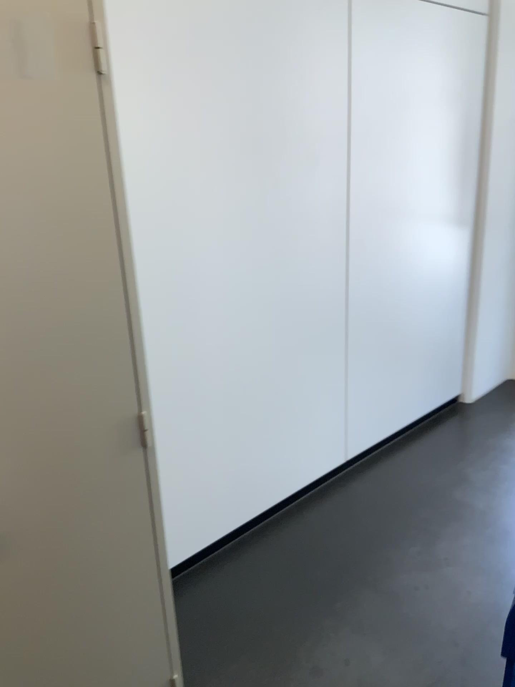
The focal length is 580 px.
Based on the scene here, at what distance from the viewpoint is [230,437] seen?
228 centimetres

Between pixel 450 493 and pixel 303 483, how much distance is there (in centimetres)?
68

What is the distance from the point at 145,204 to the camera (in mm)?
1768

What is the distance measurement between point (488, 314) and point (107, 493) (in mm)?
2796

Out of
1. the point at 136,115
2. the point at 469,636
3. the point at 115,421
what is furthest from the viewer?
the point at 469,636

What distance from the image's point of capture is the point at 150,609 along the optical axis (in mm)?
1483

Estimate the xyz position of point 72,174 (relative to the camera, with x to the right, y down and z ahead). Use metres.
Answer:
(-0.35, -0.31, 1.10)

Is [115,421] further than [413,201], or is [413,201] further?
[413,201]

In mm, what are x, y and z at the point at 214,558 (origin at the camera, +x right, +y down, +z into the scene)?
(-167, 888, 2301)

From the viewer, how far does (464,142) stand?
3.09 m

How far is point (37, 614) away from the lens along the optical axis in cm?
125

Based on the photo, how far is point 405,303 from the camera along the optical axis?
2.96 metres

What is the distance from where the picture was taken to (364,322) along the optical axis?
2.74m

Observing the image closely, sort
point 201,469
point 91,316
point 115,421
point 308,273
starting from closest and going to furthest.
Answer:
1. point 91,316
2. point 115,421
3. point 201,469
4. point 308,273

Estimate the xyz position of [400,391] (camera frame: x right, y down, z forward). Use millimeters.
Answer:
(774, 302, 3111)

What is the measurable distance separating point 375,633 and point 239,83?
1.91m

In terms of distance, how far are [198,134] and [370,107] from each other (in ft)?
3.09

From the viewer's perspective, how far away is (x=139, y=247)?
1781 millimetres

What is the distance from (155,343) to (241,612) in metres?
1.00

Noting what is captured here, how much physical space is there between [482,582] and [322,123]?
1845 millimetres

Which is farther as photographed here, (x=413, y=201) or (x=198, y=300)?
(x=413, y=201)

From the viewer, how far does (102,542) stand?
1.33 meters
